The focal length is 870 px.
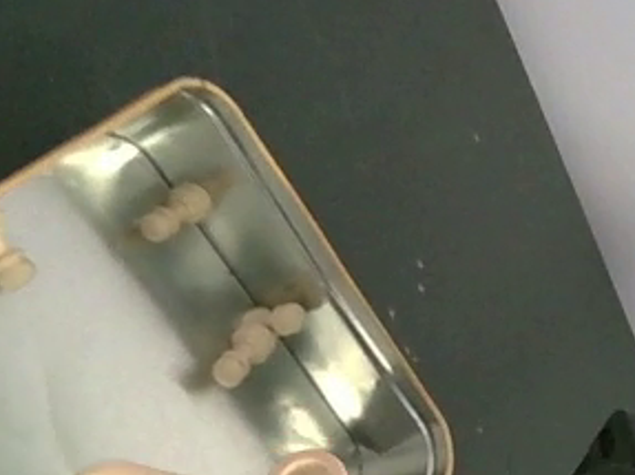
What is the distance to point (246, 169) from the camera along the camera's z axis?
32.5 centimetres

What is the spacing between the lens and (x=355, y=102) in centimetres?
46.2

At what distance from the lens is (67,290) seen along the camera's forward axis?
1.016ft

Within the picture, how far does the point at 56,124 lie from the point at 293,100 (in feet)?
0.424

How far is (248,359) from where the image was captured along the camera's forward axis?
0.338 meters

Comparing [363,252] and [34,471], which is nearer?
[34,471]

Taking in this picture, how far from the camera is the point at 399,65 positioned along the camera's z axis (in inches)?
19.82

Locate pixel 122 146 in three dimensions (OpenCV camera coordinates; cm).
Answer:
(-7.0, -3.3, 33.8)

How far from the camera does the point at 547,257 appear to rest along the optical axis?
56.8cm

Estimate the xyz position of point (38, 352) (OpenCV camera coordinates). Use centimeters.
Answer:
(-8.8, 3.7, 29.6)

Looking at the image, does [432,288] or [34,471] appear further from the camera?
[432,288]

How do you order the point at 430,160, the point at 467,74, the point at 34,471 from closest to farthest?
the point at 34,471 < the point at 430,160 < the point at 467,74

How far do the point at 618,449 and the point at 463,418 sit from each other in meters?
0.255

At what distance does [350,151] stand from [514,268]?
0.148 meters

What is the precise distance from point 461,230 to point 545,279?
91 millimetres

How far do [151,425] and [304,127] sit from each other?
0.171 meters

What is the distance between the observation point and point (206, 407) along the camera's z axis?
0.336 m

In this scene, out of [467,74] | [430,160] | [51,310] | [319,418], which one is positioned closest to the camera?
[51,310]

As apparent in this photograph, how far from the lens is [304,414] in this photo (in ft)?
1.204

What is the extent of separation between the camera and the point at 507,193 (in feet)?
1.819

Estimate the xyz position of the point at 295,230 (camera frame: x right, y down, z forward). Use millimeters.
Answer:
(-7, -2, 329)

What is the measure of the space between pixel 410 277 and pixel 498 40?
9.23 inches

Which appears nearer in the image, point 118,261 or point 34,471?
point 34,471
